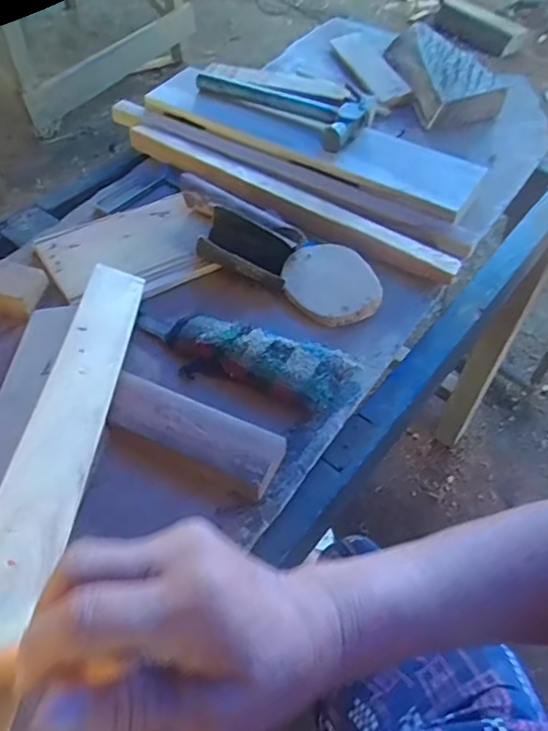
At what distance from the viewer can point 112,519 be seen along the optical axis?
0.43m

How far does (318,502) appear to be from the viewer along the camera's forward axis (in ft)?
1.55

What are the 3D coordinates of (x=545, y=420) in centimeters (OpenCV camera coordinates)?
(66.0, 13.3, 137.2)

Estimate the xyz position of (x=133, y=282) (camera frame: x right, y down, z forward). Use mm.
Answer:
(-137, -80, 549)

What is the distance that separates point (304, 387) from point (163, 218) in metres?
0.28

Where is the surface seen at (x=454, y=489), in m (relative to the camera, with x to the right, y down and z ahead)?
(0.393, 0.271, 1.231)

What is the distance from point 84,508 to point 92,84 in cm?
226.8

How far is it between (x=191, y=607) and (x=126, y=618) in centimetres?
2.1

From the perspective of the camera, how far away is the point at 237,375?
51.1 centimetres

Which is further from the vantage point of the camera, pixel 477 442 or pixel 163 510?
pixel 477 442

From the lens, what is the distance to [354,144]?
722 millimetres

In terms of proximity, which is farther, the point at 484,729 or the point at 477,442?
the point at 477,442

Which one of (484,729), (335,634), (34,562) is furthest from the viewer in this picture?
(484,729)

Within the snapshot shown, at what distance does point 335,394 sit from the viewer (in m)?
0.50

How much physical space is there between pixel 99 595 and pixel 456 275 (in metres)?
0.50

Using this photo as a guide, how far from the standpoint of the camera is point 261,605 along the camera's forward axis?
207 mm

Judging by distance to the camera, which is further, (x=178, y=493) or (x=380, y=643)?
(x=178, y=493)

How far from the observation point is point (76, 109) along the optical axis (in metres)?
2.22

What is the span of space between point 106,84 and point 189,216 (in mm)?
2010

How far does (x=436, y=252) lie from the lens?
612 millimetres

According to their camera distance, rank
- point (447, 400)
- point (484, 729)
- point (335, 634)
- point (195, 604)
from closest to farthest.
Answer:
point (195, 604), point (335, 634), point (484, 729), point (447, 400)

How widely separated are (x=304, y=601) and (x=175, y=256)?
43.6cm

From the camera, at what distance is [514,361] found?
4.690 ft
